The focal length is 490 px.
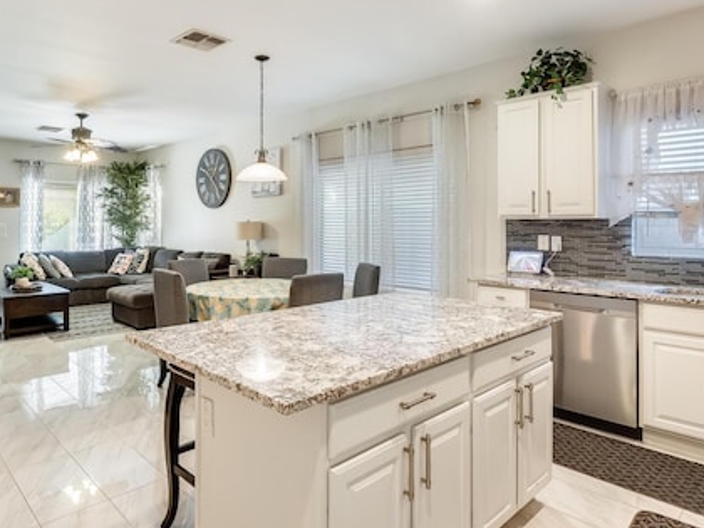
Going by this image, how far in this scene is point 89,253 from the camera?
7.39 m

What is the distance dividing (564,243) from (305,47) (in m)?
2.47

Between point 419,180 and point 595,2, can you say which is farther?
point 419,180

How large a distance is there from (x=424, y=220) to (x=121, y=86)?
324 cm

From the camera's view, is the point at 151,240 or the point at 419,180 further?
the point at 151,240

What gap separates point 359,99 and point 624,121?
2482 mm

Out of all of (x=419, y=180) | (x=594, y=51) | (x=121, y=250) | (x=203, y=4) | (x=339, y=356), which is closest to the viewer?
(x=339, y=356)

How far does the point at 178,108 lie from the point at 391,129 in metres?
2.50

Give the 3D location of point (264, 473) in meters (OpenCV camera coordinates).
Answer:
(-0.27, 0.61, 1.47)

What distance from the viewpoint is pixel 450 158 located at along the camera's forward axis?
176 inches

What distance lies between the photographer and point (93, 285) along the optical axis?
6.76m

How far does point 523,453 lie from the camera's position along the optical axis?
7.42 feet

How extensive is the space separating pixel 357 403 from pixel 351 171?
399 centimetres

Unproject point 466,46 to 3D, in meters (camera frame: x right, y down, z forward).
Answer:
(0.86, -1.68, 3.83)

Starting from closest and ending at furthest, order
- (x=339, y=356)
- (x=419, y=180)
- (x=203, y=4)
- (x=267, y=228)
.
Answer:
(x=339, y=356)
(x=203, y=4)
(x=419, y=180)
(x=267, y=228)

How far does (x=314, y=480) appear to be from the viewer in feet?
4.39

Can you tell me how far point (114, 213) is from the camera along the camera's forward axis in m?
7.91

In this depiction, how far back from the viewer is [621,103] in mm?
3626

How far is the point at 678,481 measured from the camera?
284 cm

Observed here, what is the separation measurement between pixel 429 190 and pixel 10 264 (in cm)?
658

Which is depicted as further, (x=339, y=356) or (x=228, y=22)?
(x=228, y=22)

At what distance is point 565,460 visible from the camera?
3011mm

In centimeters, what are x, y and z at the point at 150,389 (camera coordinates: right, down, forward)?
(-159, 98, 373)
